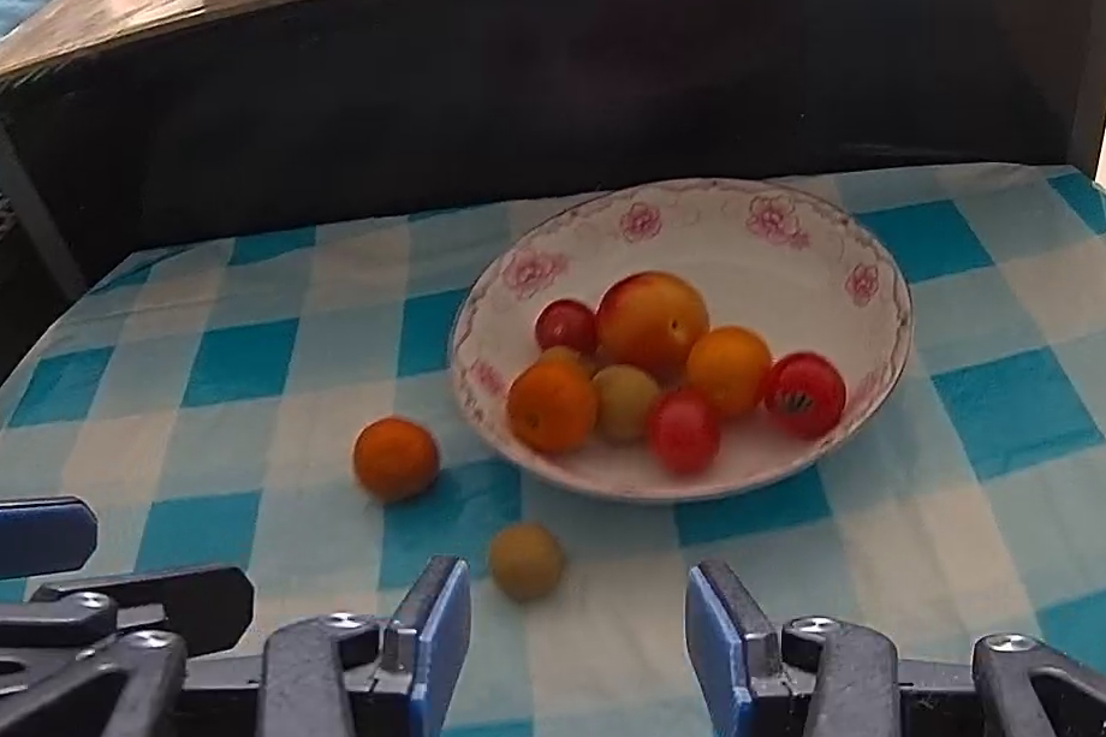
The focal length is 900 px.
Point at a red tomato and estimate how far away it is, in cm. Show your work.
Location: (803, 391)
Opposite edges: (772, 365), (837, 421)
Size in the image = √((837 − 772)² + (421 − 365)²) = 86 px
Physical size ≈ 3.0 cm
Distance = focal length × physical size / size in the image = 900 × 3.0 / 86 = 31.4 cm
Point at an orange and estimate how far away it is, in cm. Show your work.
Location: (396, 457)
Opposite edges: (353, 468), (436, 447)
Size in the image = √((436 − 353)² + (468 − 447)²) = 86 px
Physical size ≈ 3.3 cm
Distance = focal length × physical size / size in the image = 900 × 3.3 / 86 = 34.5 cm
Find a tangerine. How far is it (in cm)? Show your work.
Location: (549, 402)
Opposite edges: (552, 360), (552, 453)
Size in the image = 453 − 360 = 93 px
Physical size ≈ 3.3 cm
Distance = focal length × physical size / size in the image = 900 × 3.3 / 93 = 31.9 cm
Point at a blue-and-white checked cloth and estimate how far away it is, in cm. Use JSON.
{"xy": [1057, 473], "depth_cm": 29.2}
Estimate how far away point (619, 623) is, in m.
0.294
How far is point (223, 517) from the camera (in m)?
0.352
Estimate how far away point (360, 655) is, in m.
0.098
